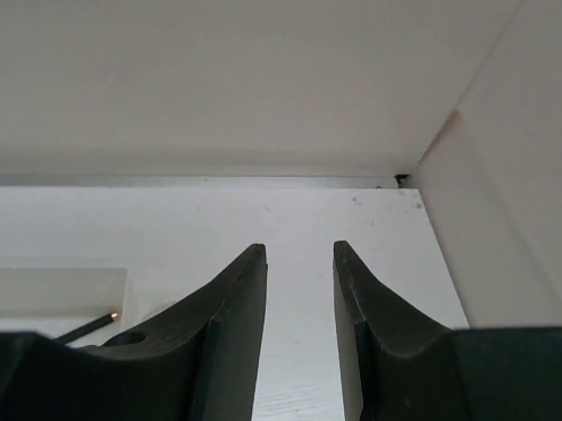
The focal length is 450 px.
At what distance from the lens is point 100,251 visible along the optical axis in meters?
0.531

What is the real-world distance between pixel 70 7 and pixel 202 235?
0.923ft

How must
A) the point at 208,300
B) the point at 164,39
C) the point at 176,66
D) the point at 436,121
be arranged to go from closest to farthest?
the point at 208,300, the point at 164,39, the point at 176,66, the point at 436,121

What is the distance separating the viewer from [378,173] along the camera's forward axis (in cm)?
70.1

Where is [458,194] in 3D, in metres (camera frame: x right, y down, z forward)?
(0.242, -0.022, 0.597)

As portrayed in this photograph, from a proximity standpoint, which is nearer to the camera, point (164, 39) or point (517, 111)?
point (164, 39)

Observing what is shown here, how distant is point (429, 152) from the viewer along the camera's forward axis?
66.1 centimetres

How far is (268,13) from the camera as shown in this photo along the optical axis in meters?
0.439

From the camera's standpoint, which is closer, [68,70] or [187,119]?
[68,70]

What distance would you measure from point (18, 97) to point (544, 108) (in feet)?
1.830

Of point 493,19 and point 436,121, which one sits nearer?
point 493,19

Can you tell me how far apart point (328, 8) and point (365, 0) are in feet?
0.123

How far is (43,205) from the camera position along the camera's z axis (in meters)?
0.550

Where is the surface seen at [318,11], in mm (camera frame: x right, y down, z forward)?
(38, -201, 443)

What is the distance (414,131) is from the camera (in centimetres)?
62.3

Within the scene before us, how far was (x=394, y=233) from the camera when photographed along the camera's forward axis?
62.8 cm

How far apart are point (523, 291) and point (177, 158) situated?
45.7cm

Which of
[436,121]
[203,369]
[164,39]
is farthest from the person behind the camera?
[436,121]

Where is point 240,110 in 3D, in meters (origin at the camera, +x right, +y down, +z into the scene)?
(-0.049, -0.122, 0.548)

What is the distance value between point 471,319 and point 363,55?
362mm

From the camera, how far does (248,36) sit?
45.9cm

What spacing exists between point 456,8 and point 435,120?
179 mm

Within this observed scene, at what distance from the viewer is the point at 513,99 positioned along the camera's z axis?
0.488m
